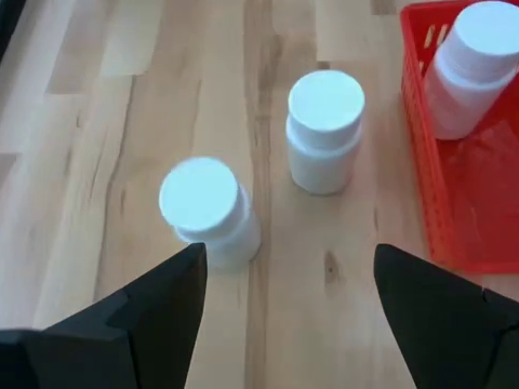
In the camera view, does sliding the white bottle cap at <491, 37> away from the pill bottle at <208, 212> mean moving it left or right?
right

After a vertical flip of this frame, where would the white bottle cap at <491, 37> appear: left or right?
right

